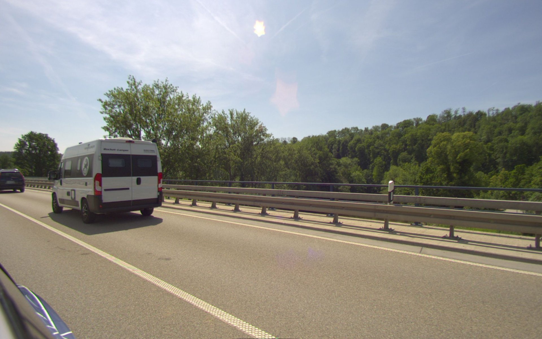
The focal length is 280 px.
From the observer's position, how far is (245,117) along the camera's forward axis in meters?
70.8

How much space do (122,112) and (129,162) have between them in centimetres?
3947

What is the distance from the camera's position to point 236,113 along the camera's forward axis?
74988 millimetres

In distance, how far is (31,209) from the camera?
481 inches

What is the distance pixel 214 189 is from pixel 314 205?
4599 mm

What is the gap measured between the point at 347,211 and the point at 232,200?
4.32 meters

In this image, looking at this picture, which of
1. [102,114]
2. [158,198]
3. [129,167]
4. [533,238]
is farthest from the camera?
[102,114]

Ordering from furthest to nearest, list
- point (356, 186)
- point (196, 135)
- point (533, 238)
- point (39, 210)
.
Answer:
point (196, 135), point (39, 210), point (356, 186), point (533, 238)

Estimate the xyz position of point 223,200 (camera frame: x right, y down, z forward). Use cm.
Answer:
(-158, 113, 1018)

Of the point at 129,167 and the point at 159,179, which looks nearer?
the point at 129,167

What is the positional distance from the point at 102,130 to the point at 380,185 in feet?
138

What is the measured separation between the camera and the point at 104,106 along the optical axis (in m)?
40.5

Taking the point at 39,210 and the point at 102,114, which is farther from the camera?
the point at 102,114

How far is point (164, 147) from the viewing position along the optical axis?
790cm

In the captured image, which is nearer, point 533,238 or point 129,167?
point 533,238

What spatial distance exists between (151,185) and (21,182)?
20829 millimetres

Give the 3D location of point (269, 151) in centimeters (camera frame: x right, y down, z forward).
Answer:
(81, -467, 7888)

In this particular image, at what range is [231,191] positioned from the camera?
406 inches

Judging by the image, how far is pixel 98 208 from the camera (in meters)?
7.52

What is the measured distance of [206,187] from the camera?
36.9 feet

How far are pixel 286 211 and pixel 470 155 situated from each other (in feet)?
277

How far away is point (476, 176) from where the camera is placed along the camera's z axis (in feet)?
244

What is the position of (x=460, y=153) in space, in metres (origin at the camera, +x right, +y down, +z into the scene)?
(53.20, -4.01, 77.42)
